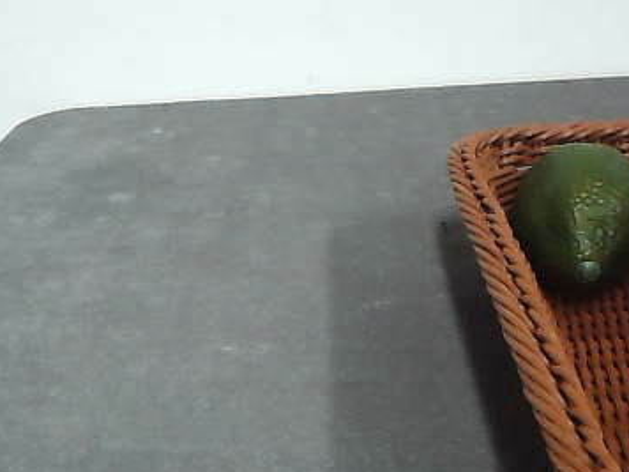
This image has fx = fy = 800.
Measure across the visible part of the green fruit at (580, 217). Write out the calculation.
True size ≈ 7.0 cm
Edge pixels: (557, 146), (604, 286)
Apparent size = √((604 - 557)² + (286 - 146)²) = 148 px
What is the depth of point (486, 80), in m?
0.68
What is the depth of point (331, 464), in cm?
30.4
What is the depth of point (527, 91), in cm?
66.3
